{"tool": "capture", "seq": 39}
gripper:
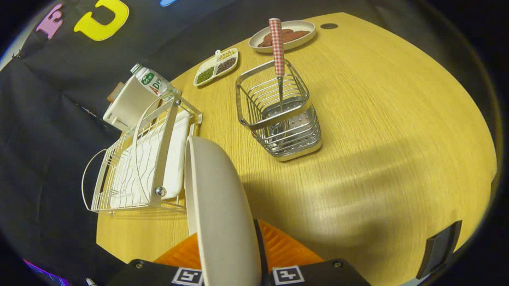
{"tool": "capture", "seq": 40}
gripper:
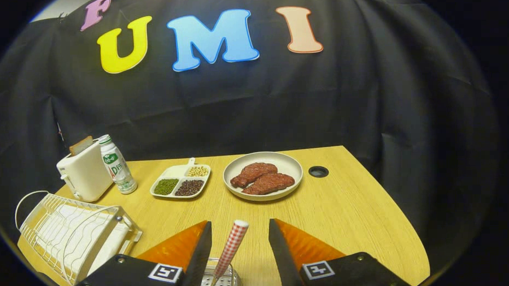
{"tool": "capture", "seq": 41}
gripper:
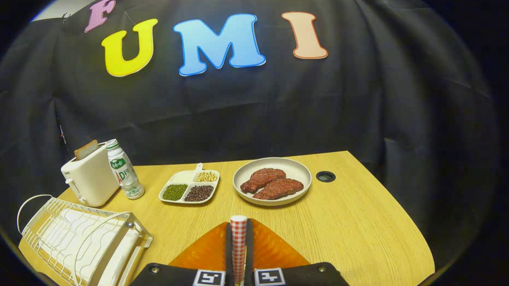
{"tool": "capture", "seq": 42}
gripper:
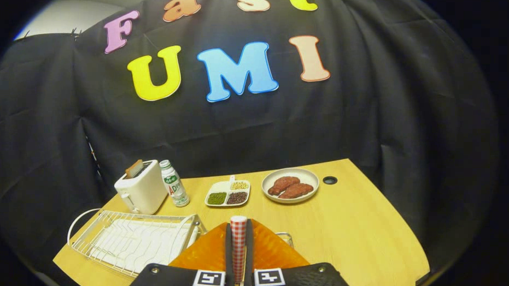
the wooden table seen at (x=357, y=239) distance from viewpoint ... 0.33 m.
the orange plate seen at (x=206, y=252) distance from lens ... 0.09 m.
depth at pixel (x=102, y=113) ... 0.71 m.
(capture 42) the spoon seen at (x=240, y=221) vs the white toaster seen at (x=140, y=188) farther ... The white toaster.
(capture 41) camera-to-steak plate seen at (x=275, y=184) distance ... 0.43 m.
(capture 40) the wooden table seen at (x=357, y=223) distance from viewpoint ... 0.27 m.
